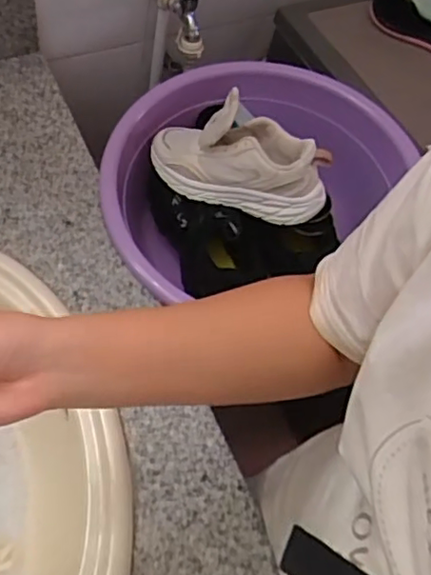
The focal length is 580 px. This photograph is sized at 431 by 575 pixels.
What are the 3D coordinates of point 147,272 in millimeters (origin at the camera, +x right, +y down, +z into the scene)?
(-85, -24, 714)

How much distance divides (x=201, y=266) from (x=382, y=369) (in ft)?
1.530

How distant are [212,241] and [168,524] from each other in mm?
350

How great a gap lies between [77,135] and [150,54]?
11.81 inches

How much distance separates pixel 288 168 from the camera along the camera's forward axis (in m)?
0.749

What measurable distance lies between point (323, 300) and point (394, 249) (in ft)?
0.287

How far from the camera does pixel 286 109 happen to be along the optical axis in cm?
90.1

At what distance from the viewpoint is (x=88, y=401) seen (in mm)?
385

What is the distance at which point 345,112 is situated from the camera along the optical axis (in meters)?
0.882

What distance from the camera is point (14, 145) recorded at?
0.773 metres

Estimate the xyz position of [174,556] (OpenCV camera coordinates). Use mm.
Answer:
(-45, 236, 610)

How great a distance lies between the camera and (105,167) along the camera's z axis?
0.777 meters

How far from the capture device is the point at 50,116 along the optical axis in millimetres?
807

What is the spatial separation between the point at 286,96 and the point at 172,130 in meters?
0.192

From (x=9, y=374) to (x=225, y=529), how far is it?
0.346 m

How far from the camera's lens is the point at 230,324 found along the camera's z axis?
431 mm

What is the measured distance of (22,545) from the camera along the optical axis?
66.7 cm

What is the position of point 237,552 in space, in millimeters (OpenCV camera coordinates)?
(12, 233, 621)
